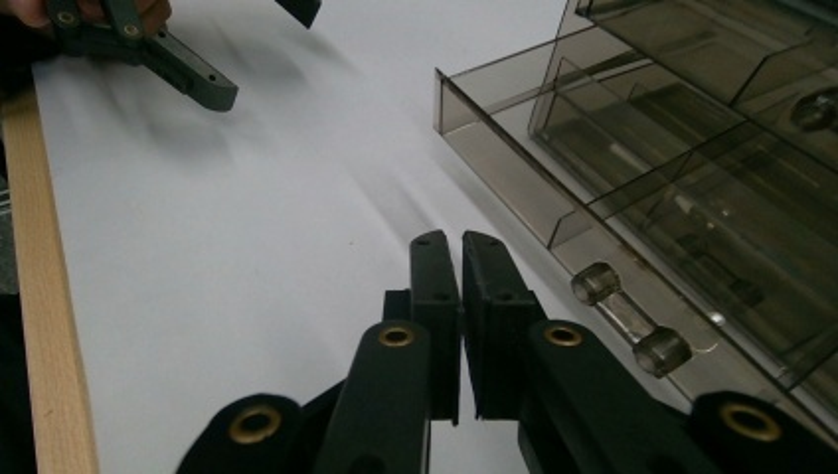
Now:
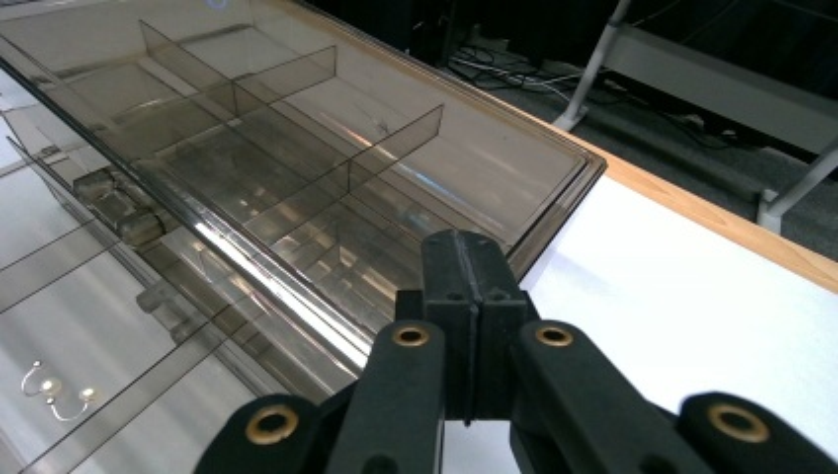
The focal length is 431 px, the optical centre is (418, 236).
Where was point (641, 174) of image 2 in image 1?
out of view
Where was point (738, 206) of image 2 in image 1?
out of view
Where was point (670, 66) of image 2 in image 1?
out of view
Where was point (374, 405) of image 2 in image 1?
on the gripper
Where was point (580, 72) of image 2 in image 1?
out of view
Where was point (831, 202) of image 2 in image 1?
out of view
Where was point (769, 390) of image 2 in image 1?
out of view
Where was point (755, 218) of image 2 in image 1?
out of view
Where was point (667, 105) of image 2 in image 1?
out of view
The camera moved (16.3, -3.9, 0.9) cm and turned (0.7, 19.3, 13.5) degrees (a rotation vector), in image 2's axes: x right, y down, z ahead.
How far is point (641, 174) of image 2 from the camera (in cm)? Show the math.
Match in image 1: out of view, so can't triangulate
Estimated depth ≈ 37.6 cm
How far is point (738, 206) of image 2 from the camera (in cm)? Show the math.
Match in image 1: out of view, so can't triangulate
Estimated depth ≈ 151.9 cm
